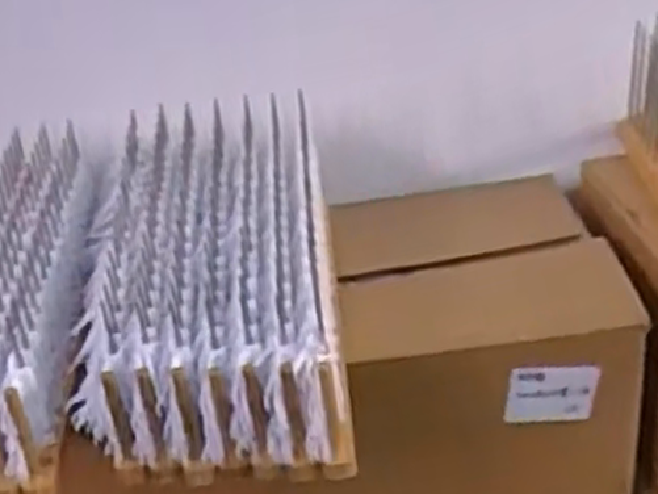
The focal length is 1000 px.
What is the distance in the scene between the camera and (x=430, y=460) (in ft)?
3.390

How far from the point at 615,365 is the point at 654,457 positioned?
17.1 cm

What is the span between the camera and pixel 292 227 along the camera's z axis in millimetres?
952

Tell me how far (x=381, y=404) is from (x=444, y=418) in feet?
0.222

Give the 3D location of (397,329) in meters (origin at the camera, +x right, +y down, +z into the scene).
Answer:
(0.075, 0.091, 1.090)

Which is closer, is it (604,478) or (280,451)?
(280,451)

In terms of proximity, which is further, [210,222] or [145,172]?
[145,172]

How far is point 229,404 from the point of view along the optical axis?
80.3 centimetres

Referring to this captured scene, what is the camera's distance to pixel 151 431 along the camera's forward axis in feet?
2.683

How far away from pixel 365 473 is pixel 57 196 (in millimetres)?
445

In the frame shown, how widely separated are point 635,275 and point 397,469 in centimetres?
31.6

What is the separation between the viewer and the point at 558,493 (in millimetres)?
1038

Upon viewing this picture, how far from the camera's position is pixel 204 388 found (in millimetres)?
800

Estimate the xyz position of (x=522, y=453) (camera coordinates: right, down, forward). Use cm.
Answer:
(19.9, 21.4, 102.2)

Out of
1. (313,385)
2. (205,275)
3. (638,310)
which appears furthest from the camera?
(638,310)

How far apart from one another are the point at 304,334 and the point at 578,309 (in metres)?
0.366

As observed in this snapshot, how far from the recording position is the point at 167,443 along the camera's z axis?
81.5 centimetres

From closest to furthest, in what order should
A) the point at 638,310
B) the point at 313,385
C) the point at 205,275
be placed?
1. the point at 313,385
2. the point at 205,275
3. the point at 638,310

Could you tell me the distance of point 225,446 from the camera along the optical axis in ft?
2.674

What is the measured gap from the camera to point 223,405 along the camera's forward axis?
80.4cm

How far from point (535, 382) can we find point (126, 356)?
40.3cm

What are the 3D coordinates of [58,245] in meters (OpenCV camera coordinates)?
(-0.270, -0.001, 0.997)

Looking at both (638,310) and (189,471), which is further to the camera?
(638,310)
